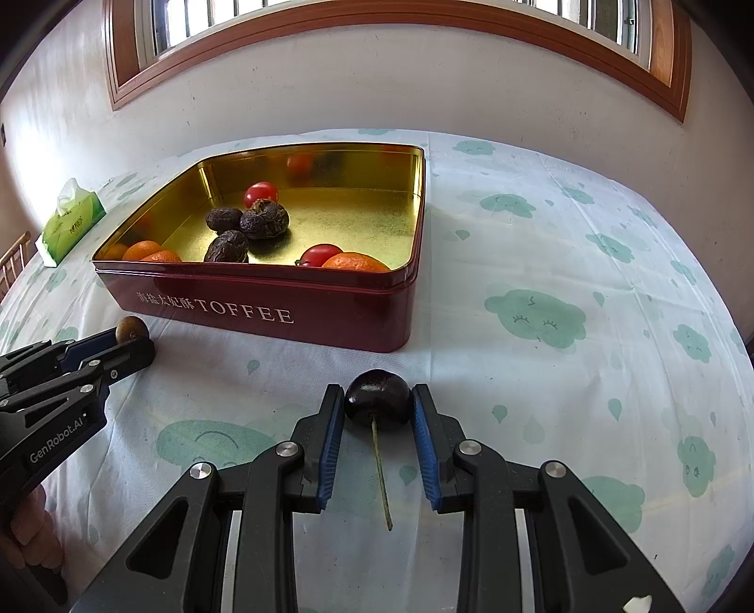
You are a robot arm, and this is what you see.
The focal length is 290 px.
> Sweeping your eyes across from the right edge, would the small red tomato near (260,190) be seen after or before the midpoint?
A: before
B: after
B
> Would the small red tomato near (260,190) have to move leftward in the picture to reach its centre?
A: no
B: yes
A
